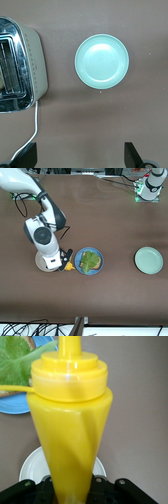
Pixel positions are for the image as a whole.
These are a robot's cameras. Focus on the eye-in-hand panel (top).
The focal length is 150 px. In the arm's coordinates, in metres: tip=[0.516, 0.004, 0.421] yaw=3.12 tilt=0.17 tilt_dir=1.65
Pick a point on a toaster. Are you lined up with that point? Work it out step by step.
Toaster: pixel (33, 67)
Spot straight below the gripper: (85, 77)
Error right in the picture ≈ -0.146 m
Error up in the picture ≈ 0.055 m
Picture right, in the arm's axes = (cos(yaw), sin(yaw)) = (cos(3.12), sin(3.12)) = (-1.000, 0.022)
Picture up, in the arm's axes = (-sin(yaw), cos(yaw)) = (-0.022, -1.000)
Move = error right * picture right + error up * picture up = -0.146 * (-1.000, 0.022) + 0.055 * (-0.022, -1.000) = (0.145, -0.058) m
New position = tip + move = (0.516, 0.004) + (0.145, -0.058) = (0.661, -0.054) m
Length of the move = sqrt(0.145^2 + (-0.058)^2) = 0.156 m
Lined up (within 0.02 m)? 0.156 >= 0.02, so no
